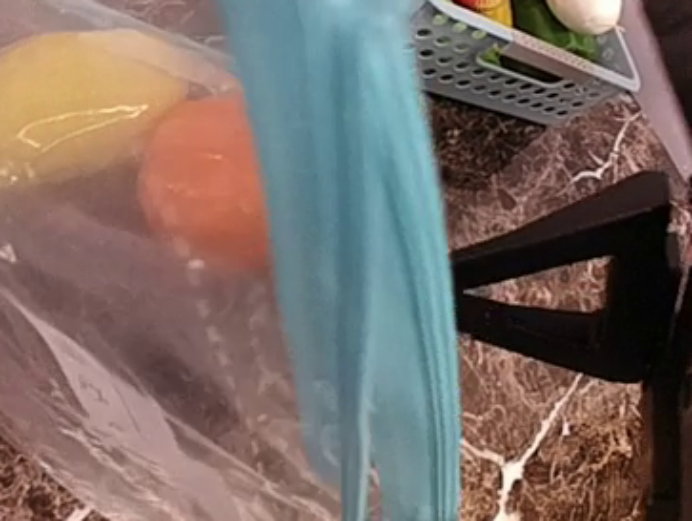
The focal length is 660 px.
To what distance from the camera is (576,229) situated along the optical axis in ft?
0.517

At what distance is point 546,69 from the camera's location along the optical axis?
377mm

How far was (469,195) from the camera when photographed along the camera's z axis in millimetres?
406

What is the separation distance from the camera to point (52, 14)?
277 millimetres

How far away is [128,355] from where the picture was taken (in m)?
0.255

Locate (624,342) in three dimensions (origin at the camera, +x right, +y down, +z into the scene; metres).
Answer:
(0.080, 0.025, 0.176)

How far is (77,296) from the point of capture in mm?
250

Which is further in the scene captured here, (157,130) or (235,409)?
(235,409)

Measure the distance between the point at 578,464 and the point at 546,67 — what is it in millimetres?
245

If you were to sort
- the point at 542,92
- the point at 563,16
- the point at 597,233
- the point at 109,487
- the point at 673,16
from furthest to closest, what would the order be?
the point at 542,92
the point at 563,16
the point at 109,487
the point at 597,233
the point at 673,16

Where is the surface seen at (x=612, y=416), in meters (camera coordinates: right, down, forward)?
(0.179, 0.107, 0.409)

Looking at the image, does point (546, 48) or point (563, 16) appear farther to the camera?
point (563, 16)

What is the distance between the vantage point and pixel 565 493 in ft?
1.183

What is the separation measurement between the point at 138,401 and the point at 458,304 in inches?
5.48

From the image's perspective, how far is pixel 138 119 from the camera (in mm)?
248

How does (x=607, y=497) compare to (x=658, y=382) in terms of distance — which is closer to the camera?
(x=658, y=382)

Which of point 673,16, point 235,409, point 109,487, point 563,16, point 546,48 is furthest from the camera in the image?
point 563,16

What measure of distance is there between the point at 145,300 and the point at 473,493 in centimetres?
19.3

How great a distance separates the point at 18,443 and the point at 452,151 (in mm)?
304

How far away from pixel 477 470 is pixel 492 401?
42mm

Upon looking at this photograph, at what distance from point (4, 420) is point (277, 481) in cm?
11.5

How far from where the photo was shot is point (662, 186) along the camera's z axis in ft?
0.502

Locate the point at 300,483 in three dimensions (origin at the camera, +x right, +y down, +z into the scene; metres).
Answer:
(-0.020, 0.097, 0.273)
